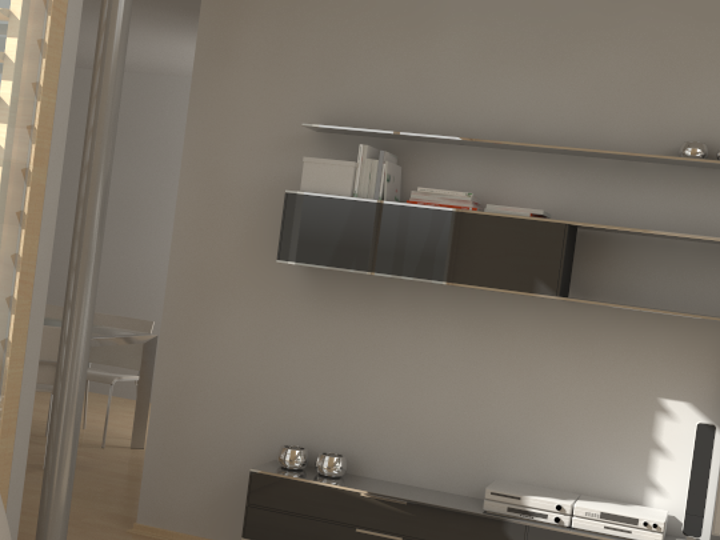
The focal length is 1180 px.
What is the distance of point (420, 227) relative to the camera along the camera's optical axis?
4.85 m

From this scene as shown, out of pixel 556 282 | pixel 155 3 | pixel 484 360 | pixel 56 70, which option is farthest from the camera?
pixel 155 3

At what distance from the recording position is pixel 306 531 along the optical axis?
4.96 m

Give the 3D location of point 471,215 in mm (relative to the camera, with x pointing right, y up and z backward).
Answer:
(448, 220, -4790)

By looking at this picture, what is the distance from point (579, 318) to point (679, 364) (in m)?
0.44

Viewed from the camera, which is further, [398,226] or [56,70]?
[398,226]

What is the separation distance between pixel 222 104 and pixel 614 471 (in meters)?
2.38

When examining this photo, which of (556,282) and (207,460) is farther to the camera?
(207,460)

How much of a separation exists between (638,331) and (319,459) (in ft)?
4.73

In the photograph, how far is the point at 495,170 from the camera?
507cm

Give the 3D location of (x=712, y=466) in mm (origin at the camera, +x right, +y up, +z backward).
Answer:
(1409, -784, -4782)

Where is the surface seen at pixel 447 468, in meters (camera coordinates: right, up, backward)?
(0.37, -0.85, -5.10)

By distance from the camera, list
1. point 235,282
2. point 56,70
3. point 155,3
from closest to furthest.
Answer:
point 56,70
point 235,282
point 155,3

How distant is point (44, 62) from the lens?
4235mm

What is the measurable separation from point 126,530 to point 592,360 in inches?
91.1

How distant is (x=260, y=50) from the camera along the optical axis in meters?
5.40

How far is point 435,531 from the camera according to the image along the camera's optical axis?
15.7 feet

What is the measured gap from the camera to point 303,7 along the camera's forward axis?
5.34m

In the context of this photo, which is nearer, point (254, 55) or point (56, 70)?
point (56, 70)

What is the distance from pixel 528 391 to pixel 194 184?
5.90ft

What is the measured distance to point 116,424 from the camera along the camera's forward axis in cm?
843

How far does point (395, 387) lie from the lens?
517cm

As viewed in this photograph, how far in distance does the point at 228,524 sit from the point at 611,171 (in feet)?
7.59
